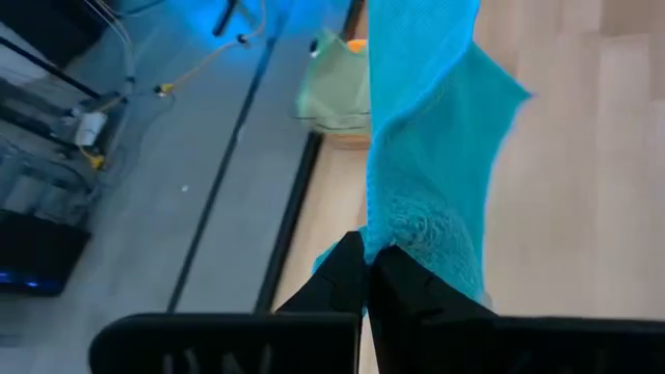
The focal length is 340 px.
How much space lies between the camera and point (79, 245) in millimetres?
2384

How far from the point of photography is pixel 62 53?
3.636 m

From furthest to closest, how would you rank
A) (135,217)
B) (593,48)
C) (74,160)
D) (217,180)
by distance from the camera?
(74,160) > (135,217) > (217,180) > (593,48)

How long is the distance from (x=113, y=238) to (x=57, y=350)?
0.742m

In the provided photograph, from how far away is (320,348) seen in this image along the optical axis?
0.036 metres

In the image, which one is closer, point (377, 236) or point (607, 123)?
point (377, 236)

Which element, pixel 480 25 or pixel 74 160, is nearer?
pixel 480 25

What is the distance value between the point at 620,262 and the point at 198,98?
8.439 feet

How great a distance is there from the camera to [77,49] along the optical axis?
370.3cm

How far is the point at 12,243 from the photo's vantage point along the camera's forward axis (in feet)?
6.841

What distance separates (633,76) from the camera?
0.391 meters

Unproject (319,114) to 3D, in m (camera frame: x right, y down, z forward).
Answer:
(-0.022, -0.104, 0.464)

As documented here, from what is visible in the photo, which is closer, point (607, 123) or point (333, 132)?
point (607, 123)

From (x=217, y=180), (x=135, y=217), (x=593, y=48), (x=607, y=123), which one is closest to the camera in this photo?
(x=607, y=123)

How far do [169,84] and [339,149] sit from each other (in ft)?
8.659

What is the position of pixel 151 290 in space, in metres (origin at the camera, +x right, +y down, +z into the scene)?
(-1.049, 0.572, 1.903)

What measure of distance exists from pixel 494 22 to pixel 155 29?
144.44 inches

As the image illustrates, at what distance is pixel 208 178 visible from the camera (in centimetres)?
203.7

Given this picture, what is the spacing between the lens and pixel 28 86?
3.187 metres

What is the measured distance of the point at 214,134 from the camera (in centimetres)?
218.2

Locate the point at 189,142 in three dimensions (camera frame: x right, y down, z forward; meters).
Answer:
(-0.990, -0.321, 2.278)

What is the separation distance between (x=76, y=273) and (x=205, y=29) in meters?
2.110

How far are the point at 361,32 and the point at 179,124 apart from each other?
2158mm
